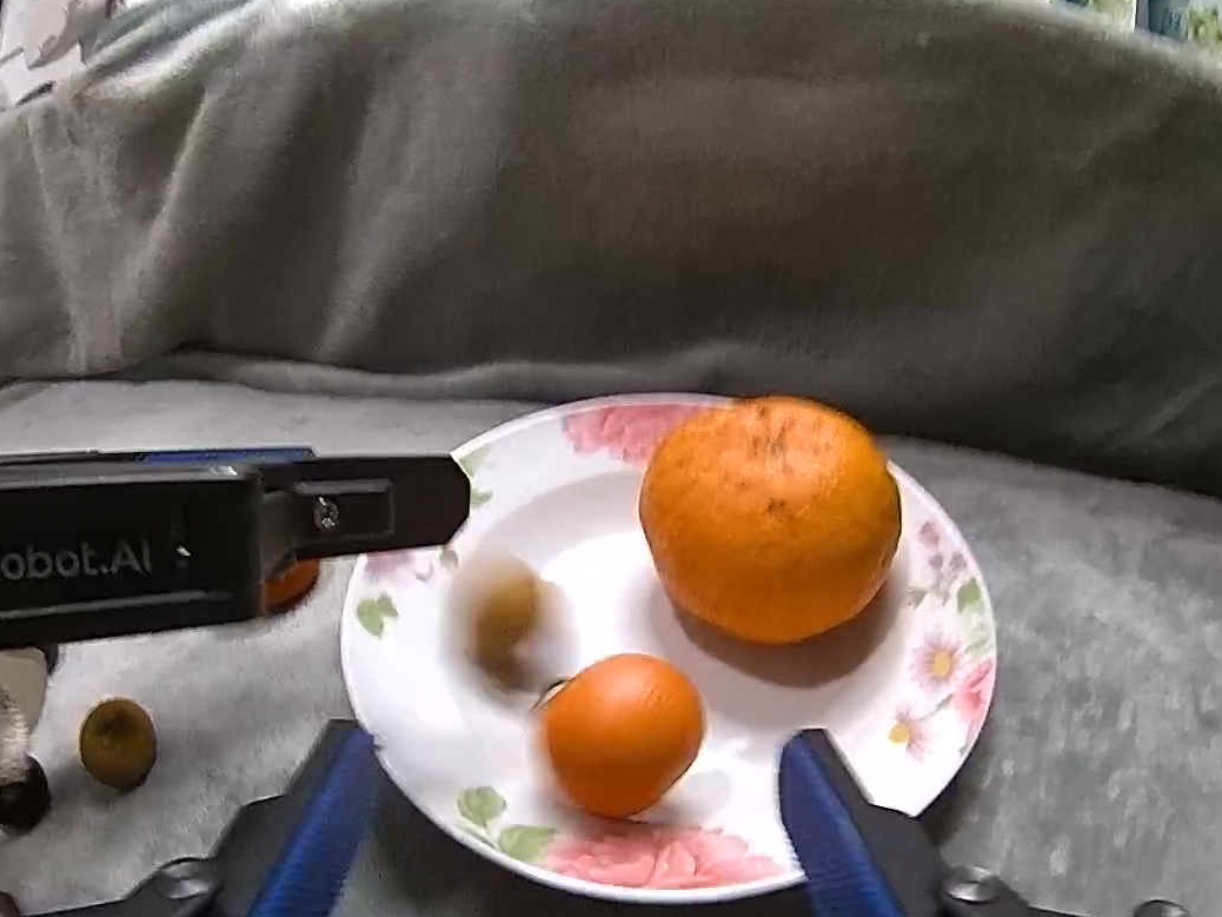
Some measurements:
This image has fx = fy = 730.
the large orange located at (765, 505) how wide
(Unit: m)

about 0.069 m

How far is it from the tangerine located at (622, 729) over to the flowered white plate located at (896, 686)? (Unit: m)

about 0.088 m

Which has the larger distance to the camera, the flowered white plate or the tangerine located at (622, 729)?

the flowered white plate

